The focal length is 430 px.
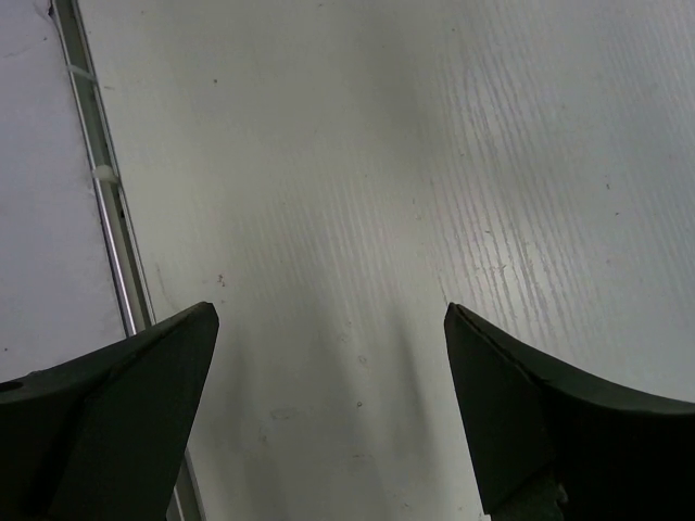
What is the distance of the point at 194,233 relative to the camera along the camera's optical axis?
0.230m

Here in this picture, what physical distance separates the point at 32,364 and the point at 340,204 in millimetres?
197

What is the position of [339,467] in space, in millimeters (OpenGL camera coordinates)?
(-4, -103, -219)

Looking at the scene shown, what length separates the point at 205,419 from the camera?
22.8cm

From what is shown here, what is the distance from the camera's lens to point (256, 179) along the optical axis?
0.226 meters

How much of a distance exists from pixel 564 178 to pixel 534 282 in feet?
0.173

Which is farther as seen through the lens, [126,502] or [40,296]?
[40,296]

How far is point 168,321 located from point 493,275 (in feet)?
0.498

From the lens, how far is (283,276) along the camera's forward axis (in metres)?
0.223

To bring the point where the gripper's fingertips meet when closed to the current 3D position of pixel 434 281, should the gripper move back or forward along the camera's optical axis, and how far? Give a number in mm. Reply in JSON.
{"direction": "forward", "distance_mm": 64}

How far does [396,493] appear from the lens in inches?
8.46

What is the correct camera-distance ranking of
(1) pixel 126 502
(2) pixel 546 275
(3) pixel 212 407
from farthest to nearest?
(3) pixel 212 407
(2) pixel 546 275
(1) pixel 126 502

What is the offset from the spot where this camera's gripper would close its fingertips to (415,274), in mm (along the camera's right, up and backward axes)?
(40, 13, -65)

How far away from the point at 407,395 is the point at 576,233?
11.5 cm

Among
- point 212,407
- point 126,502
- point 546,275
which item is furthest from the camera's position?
point 212,407

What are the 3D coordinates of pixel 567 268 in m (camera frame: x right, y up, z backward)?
(0.107, -0.001, -0.206)

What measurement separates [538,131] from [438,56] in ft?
0.206

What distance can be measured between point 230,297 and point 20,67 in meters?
0.182

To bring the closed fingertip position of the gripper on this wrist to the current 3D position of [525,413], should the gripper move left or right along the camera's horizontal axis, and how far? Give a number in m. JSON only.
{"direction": "right", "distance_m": 0.042}

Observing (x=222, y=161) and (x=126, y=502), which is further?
(x=222, y=161)

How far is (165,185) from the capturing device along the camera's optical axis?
9.16 inches

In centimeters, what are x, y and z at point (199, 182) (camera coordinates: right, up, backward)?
(-8.1, 4.6, -23.0)

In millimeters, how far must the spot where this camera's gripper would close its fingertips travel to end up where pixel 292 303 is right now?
77

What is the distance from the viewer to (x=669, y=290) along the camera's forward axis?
199 mm

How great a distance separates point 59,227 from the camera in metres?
0.237

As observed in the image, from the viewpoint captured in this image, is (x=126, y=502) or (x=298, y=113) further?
(x=298, y=113)

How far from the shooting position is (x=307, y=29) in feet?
0.734
